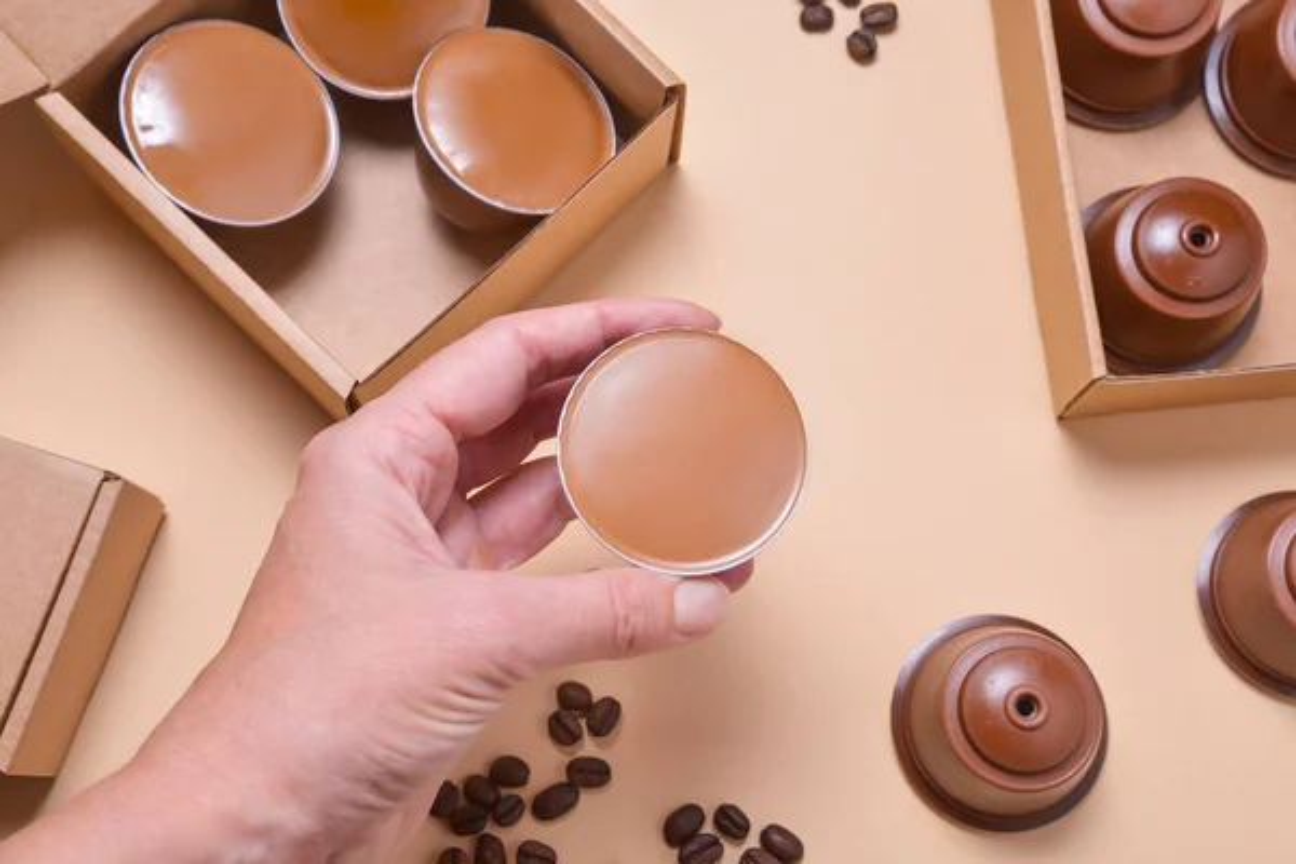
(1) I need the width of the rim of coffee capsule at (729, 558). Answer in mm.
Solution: 52 mm
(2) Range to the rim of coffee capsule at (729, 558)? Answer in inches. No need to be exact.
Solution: 16 in
